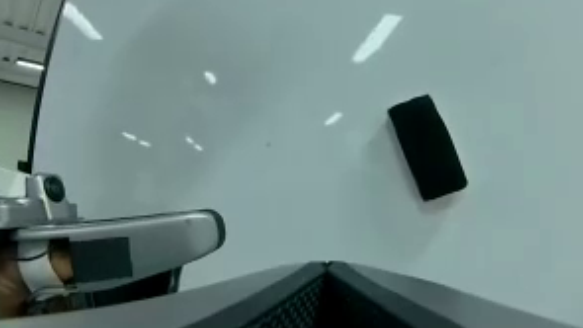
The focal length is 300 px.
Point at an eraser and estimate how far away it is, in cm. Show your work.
Location: (427, 145)
Edges: (407, 99), (446, 194)
Size in pixels = √((446 - 407)² + (194 - 99)²) = 103 px
Real size ≈ 10.9 cm
Depth = focal length · real size / size in pixels = 300 · 10.9 / 103 = 31.7 cm
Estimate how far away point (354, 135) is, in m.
0.34
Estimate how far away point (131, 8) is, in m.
0.42
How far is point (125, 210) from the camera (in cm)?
37.1
